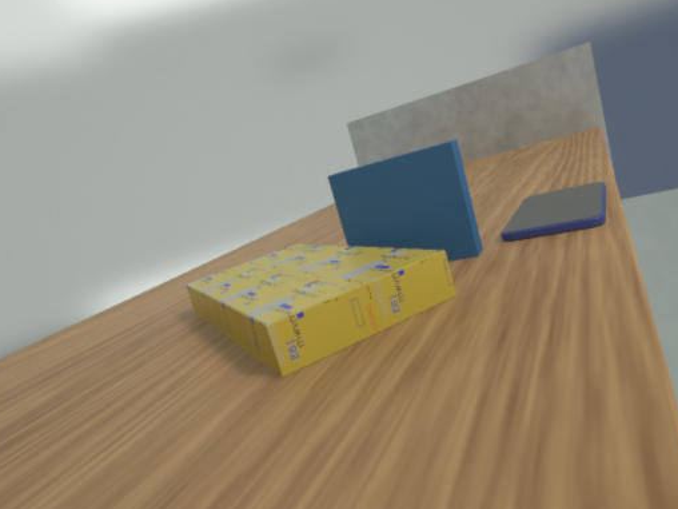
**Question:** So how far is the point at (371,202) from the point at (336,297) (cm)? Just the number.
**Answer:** 15.7

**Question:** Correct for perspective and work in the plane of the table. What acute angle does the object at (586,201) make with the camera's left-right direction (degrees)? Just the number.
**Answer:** 63

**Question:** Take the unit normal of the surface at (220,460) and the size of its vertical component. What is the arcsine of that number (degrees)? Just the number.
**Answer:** 90

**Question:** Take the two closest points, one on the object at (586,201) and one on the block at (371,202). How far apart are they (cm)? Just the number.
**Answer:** 1.8

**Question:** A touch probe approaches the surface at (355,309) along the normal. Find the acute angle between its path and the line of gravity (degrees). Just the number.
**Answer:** 90

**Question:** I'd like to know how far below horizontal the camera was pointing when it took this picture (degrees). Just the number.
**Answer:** 10

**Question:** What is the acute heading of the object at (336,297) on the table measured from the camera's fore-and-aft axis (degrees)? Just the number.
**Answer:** 25

